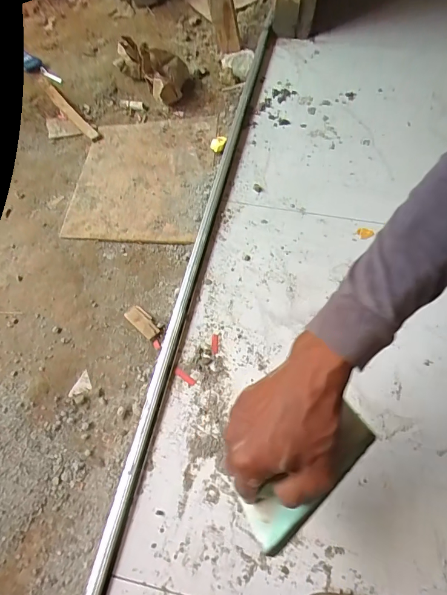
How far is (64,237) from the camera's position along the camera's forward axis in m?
0.760

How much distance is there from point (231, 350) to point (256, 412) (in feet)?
0.850

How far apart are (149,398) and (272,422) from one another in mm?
270

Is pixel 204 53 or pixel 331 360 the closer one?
pixel 331 360

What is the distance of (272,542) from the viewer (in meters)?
0.330

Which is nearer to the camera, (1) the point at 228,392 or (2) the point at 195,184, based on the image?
(1) the point at 228,392

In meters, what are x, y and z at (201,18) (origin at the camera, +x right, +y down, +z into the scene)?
(-0.069, -0.876, 1.149)

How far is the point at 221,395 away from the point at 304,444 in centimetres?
25.7

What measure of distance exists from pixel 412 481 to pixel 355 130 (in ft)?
2.337

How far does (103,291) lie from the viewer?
0.705 meters

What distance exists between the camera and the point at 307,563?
43.1 cm

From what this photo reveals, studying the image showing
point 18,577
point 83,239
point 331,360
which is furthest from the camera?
point 83,239

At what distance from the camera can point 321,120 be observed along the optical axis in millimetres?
837

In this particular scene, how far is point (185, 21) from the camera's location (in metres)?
1.151

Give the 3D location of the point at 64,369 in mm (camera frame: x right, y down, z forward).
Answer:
(-272, 124, 627)

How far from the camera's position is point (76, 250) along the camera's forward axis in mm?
746

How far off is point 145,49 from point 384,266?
3.131 feet

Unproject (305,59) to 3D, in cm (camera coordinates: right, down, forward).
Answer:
(21.9, -63.6, 97.9)

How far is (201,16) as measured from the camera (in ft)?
3.774

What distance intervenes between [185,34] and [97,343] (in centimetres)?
100.9

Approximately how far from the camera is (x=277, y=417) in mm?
292

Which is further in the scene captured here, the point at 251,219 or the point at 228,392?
the point at 251,219

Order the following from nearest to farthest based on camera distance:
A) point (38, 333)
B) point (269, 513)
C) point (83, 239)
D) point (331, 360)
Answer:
point (331, 360), point (269, 513), point (38, 333), point (83, 239)
